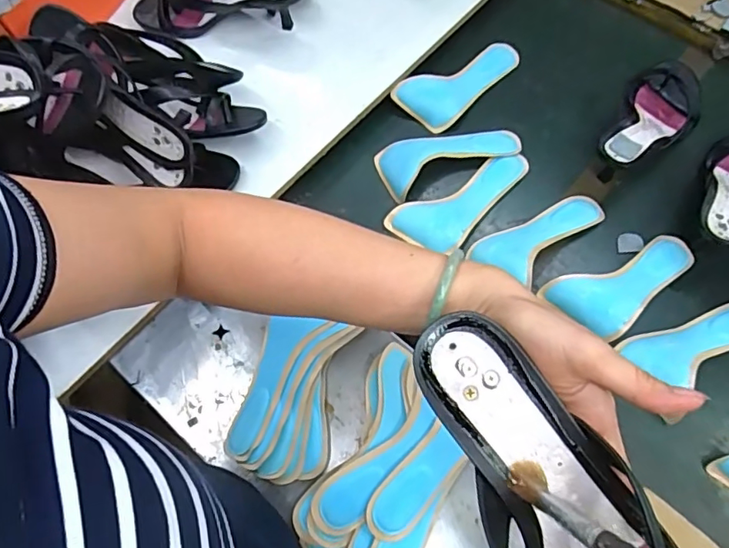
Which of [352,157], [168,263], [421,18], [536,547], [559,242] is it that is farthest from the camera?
[421,18]

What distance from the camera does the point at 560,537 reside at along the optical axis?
296 mm

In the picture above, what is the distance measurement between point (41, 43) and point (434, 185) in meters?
0.46

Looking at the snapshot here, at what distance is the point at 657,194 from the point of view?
682 mm

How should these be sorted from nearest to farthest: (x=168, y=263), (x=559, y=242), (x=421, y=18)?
(x=168, y=263), (x=559, y=242), (x=421, y=18)

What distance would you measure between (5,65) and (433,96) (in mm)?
484

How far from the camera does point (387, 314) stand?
32.5 centimetres

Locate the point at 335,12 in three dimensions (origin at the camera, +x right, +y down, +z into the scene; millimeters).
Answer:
(-44, -388, 794)

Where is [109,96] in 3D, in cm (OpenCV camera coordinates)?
(-25.9, -18.0, 54.2)

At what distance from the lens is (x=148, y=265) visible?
0.32m

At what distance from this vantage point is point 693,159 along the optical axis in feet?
2.31

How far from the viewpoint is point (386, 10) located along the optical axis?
0.79 meters

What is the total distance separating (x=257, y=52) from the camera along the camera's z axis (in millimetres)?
756

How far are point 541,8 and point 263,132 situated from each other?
49.1 cm

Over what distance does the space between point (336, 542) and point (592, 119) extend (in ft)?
2.01

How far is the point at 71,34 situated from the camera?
1.901ft

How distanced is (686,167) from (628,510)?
0.56m

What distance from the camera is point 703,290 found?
617 mm

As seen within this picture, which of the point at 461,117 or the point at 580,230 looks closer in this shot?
the point at 580,230

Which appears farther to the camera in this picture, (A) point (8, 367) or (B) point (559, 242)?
(B) point (559, 242)

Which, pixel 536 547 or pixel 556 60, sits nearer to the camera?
pixel 536 547

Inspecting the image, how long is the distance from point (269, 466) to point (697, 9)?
2.790ft

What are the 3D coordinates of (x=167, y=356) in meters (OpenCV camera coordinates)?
(-0.215, 0.090, 0.581)
